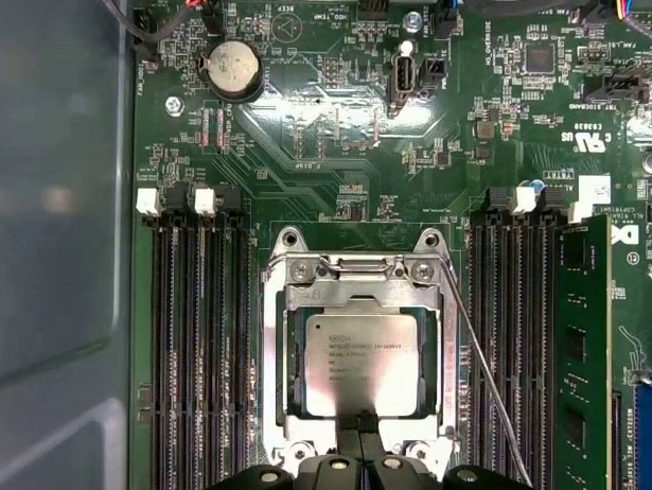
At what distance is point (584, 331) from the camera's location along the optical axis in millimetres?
144

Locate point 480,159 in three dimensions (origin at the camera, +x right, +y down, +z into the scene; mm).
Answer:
(62, -34, 168)

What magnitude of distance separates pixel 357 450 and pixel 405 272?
0.220ft

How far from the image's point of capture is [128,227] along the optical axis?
0.532 ft

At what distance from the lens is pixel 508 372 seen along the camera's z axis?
0.533 ft

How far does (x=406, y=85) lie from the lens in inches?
6.19

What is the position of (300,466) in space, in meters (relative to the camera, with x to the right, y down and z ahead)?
(-0.006, 0.056, 0.104)

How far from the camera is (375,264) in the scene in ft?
0.522

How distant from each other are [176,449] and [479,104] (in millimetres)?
181

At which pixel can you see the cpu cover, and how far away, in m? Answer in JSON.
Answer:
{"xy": [272, 354], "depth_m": 0.163}

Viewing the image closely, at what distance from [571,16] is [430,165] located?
0.084 m

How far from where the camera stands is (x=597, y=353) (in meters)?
0.138

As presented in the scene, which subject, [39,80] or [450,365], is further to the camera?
[450,365]

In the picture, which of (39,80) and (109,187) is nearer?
(39,80)

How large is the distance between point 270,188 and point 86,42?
0.078 m

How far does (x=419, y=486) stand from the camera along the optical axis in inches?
3.59

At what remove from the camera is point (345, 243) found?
166 millimetres
